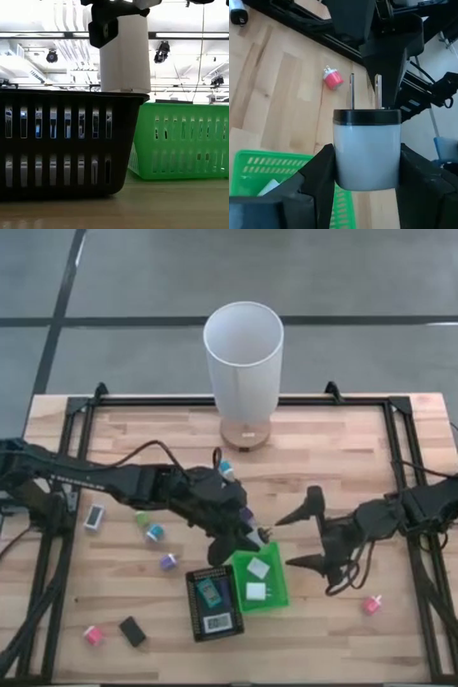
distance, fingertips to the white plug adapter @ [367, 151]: 2.7 centimetres
